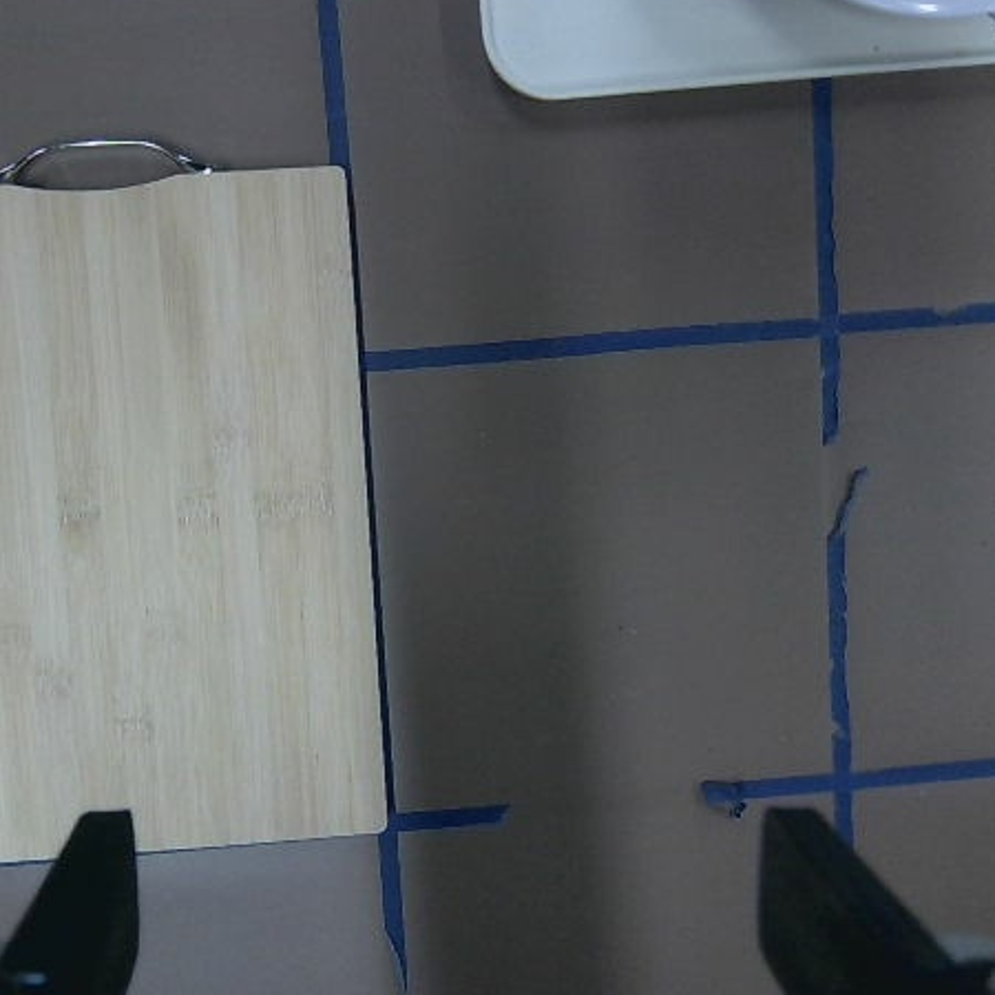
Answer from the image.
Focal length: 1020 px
If you compare the tray @ 618,34 and the bamboo cutting board @ 111,511, the one nearest the gripper jaws is the bamboo cutting board.
